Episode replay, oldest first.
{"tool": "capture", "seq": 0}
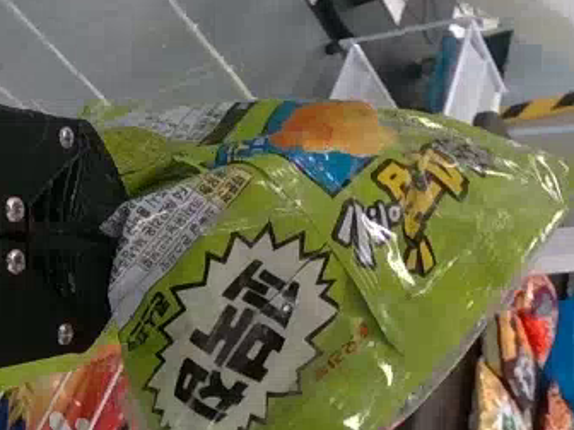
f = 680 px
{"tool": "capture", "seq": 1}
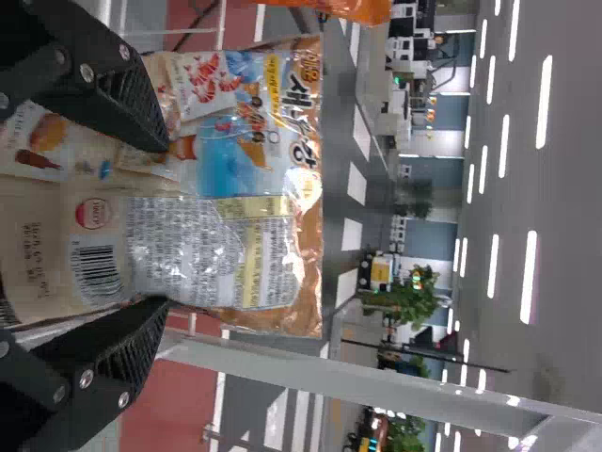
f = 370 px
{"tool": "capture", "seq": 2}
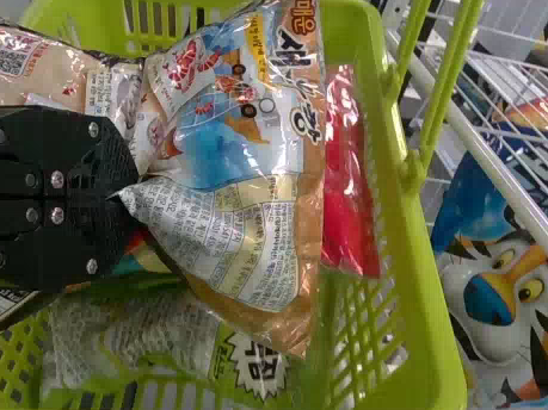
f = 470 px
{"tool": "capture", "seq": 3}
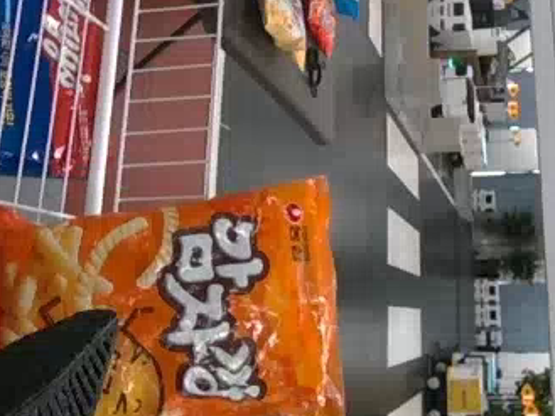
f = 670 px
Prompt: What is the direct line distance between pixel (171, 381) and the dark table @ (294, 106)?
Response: 1184mm

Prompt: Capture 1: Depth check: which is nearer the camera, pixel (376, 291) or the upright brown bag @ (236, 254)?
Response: the upright brown bag @ (236, 254)

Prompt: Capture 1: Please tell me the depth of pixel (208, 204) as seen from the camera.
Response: 177mm

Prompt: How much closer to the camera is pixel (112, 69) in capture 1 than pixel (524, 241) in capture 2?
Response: 289mm

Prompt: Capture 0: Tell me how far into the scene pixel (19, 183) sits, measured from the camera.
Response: 132mm

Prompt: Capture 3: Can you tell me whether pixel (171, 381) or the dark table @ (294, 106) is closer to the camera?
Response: pixel (171, 381)

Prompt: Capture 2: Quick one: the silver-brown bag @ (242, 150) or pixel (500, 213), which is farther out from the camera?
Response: pixel (500, 213)

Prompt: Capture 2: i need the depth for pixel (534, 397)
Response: 377mm

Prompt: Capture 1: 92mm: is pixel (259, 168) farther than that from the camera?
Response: yes

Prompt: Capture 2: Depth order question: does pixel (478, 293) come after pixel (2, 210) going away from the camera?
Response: yes

